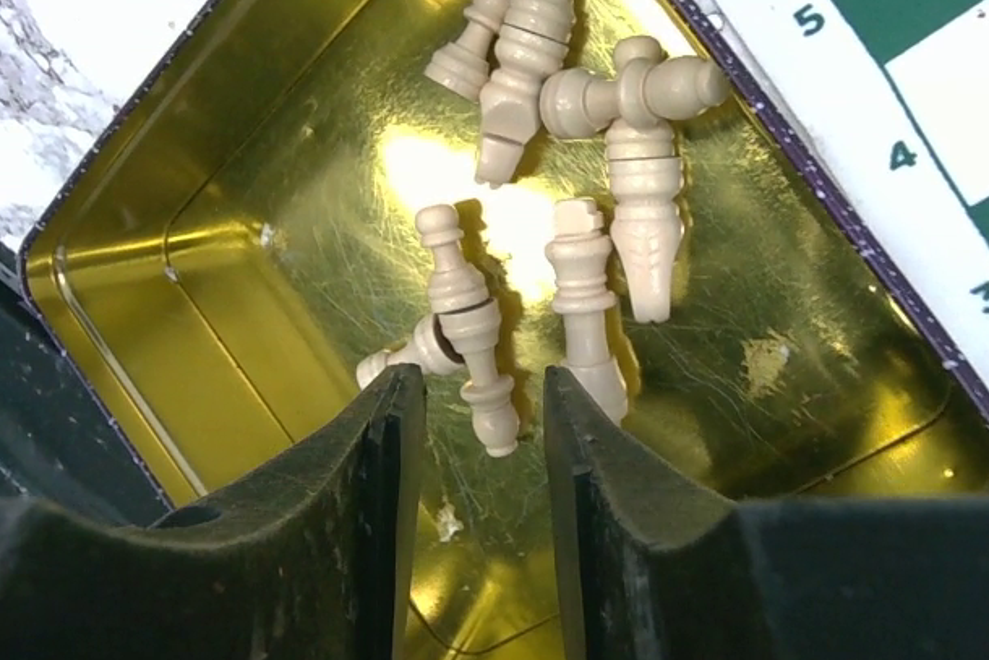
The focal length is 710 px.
What direction, left or right, puts the gripper in line with the gold tin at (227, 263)? -> left
For alignment with the pale pawn at (529, 49), what lateral step should the arm take? No need to be exact. -> right by 1 cm
With 5 cm more along my pointing direction, would I still be short of the gold tin? -> yes
What's the left-right separation from the fingertips to the board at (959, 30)? No need to be exact. -> right by 10 cm
